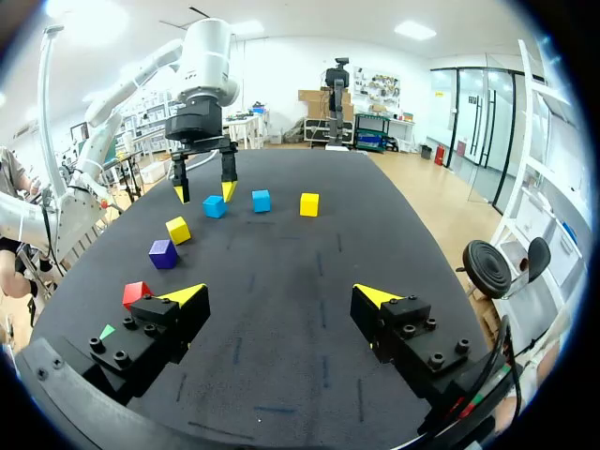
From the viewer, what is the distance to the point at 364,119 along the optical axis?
3.686 meters

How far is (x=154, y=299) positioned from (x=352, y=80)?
4779 mm

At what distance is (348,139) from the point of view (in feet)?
11.604

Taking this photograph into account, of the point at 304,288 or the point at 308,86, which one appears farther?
the point at 308,86

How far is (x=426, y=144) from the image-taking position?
384.8 cm

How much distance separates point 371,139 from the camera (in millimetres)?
3617

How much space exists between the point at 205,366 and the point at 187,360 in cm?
2.1

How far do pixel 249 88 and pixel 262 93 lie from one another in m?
0.317

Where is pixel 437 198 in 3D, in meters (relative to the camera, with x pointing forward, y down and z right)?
(2.002, -0.252, 1.921)

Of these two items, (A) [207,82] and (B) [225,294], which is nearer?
(B) [225,294]

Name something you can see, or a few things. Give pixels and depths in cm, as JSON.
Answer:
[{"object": "yellow cube", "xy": [309, 202], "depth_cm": 33.9}]

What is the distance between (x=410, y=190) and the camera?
84.74 inches

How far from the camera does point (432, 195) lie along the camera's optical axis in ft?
6.783

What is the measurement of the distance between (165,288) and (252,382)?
162 millimetres

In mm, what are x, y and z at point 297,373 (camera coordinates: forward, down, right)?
(136, 139, 9)

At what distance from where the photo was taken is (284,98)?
3.695 m

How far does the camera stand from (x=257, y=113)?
9.168 feet

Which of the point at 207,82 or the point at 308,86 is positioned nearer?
the point at 207,82
